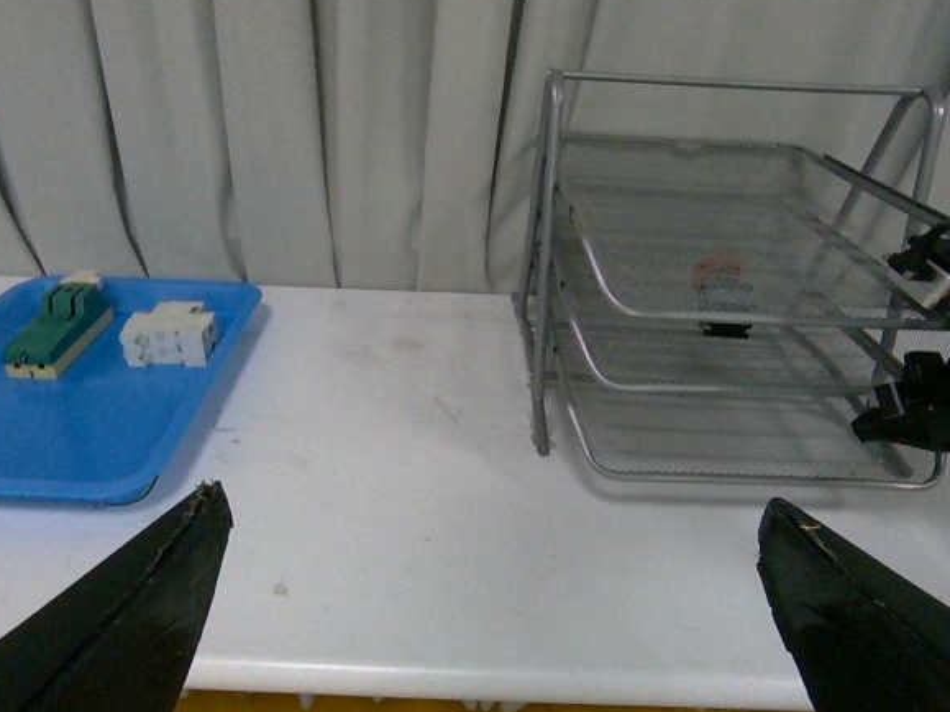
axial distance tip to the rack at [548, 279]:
406 millimetres
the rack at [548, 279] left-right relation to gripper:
right
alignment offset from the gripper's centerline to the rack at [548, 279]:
91 millimetres to the right, then 141 millimetres down
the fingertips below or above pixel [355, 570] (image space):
above
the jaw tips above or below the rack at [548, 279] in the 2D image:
below
